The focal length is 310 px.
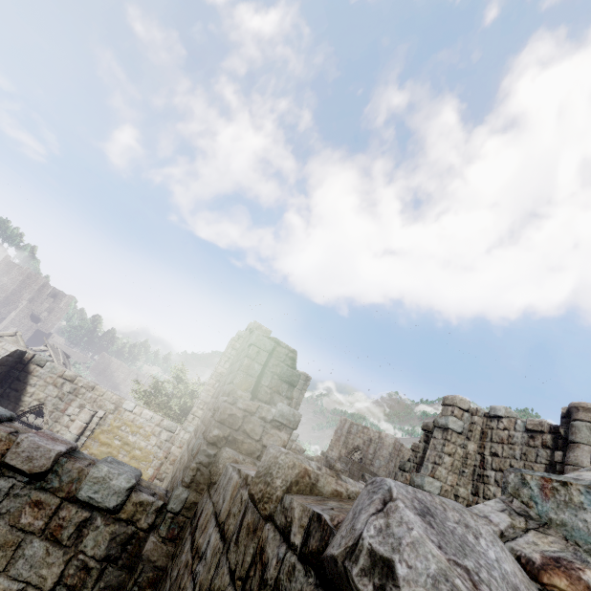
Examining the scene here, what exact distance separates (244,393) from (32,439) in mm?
5330

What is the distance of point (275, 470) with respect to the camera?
7.30 feet

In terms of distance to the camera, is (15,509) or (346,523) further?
(15,509)

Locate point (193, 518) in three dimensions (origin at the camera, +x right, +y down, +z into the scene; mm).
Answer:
(-1443, 3200, 4310)

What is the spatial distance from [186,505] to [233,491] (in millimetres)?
1968

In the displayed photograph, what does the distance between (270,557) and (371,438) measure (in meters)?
29.4

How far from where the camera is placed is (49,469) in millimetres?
4437

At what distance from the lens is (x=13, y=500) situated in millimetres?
4236

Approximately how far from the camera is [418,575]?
95 centimetres

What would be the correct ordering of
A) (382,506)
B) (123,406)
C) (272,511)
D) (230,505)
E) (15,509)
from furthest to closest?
(123,406) → (15,509) → (230,505) → (272,511) → (382,506)

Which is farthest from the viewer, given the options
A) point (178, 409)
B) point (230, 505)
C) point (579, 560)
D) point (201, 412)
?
point (178, 409)

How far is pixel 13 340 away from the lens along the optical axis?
23190 millimetres

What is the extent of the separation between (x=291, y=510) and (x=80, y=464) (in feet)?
14.5

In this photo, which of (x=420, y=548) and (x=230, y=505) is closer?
(x=420, y=548)

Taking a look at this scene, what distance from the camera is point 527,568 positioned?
1.44 meters

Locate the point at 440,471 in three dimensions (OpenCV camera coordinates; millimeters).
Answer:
(5311, 6550, 11069)

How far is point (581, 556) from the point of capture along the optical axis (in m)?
1.50

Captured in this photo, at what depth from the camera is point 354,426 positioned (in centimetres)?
2944

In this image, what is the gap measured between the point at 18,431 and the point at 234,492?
391 cm

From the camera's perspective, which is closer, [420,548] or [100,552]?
[420,548]

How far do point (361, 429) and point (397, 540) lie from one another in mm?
30880

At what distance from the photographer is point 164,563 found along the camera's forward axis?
4274 millimetres

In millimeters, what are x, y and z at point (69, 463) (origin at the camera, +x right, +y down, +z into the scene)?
(-3365, 2533, 4553)
